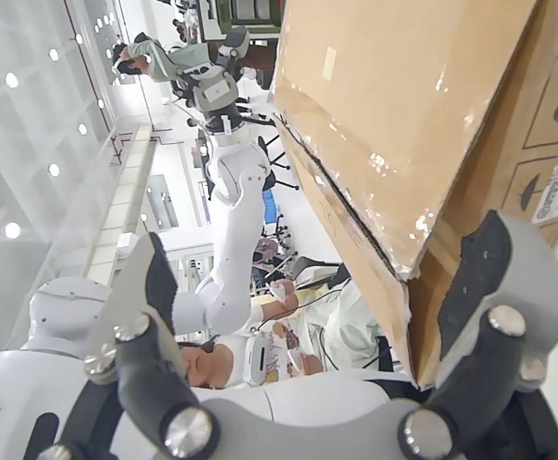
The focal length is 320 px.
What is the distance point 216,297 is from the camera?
681mm

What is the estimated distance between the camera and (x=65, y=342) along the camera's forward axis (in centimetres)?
51.4

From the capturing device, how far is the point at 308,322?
3.831ft

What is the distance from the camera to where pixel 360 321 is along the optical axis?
2.865 feet

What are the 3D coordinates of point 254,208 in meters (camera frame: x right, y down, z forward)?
(-0.049, -0.037, 0.582)

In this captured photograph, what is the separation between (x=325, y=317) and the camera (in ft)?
3.55

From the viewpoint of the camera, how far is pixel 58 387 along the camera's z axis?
1.303ft

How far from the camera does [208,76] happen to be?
19.05 inches

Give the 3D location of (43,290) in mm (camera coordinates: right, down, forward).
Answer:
(-384, 99, 546)

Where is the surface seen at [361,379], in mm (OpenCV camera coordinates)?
(139, 262, 537)

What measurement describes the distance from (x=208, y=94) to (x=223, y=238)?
0.25 m

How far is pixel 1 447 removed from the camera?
0.33 meters

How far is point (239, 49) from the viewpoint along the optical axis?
0.49 meters
